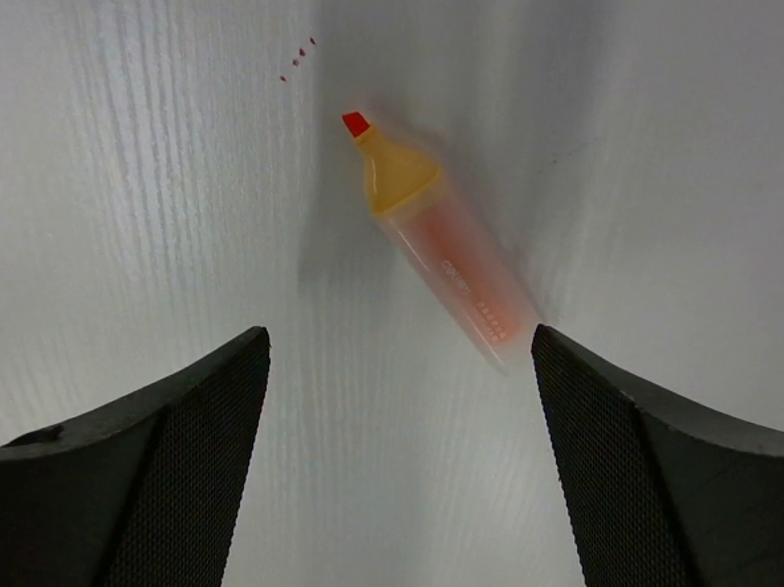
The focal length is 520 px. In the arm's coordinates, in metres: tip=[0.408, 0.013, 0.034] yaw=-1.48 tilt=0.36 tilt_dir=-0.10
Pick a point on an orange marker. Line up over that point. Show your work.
Orange marker: pixel (417, 206)
Where the gripper would land: (393, 292)
Offset right in the picture ≈ 0.006 m
Offset up in the picture ≈ 0.035 m
Picture right, in the arm's axes = (cos(yaw), sin(yaw)) = (cos(-1.48), sin(-1.48)) = (0.091, -0.996)
Picture up, in the arm's axes = (-sin(yaw), cos(yaw)) = (0.996, 0.091)
Move = offset right × picture right + offset up × picture up = 0.006 × (0.091, -0.996) + 0.035 × (0.996, 0.091) = (0.035, -0.003) m
Target = tip + move = (0.408, 0.013) + (0.035, -0.003) = (0.443, 0.010) m
Distance to move = √(0.035² + (-0.003)²) = 0.035 m
Lined up already (within 0.02 m)? 0.035 ≥ 0.02, so no
